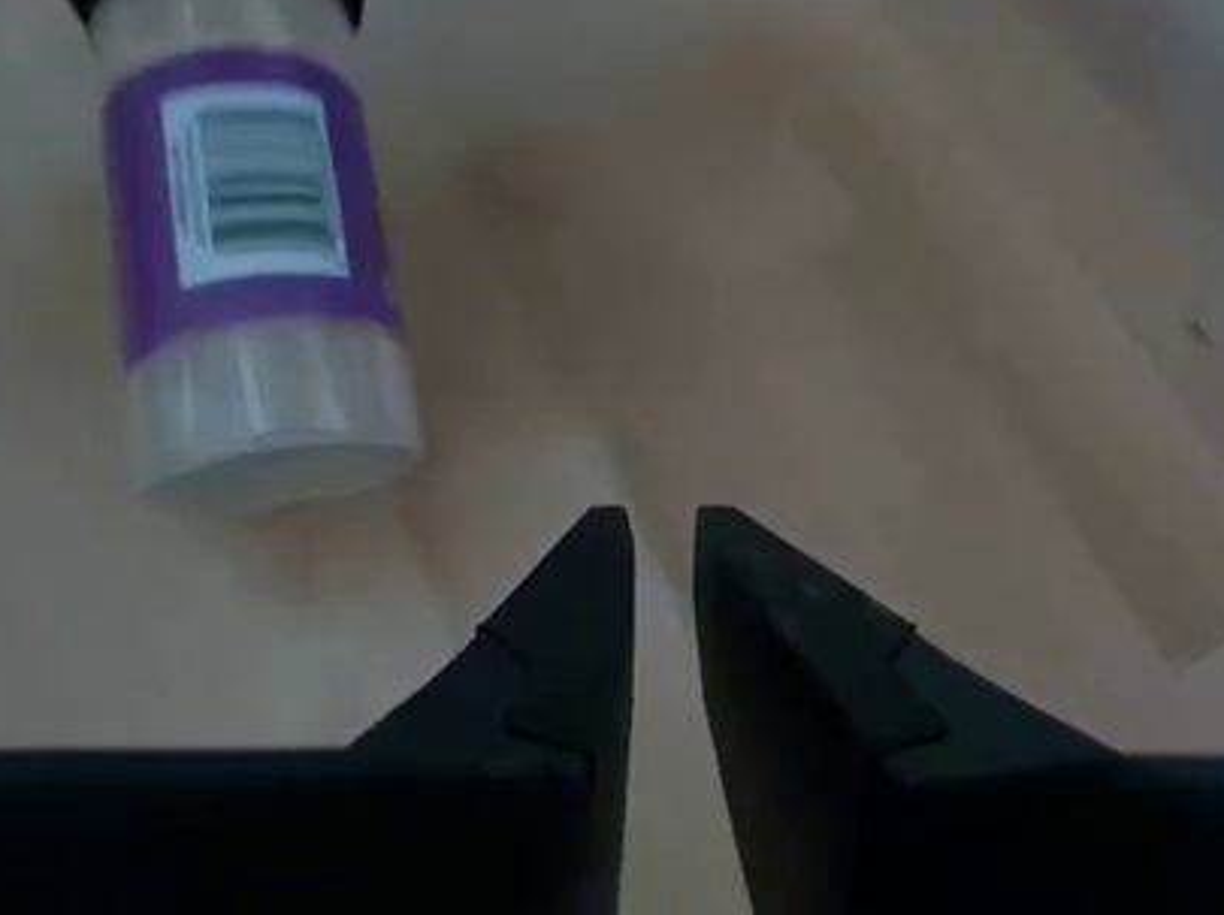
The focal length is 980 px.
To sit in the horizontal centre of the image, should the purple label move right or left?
Right.

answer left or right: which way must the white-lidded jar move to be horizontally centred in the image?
Right.

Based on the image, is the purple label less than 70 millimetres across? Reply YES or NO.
YES.

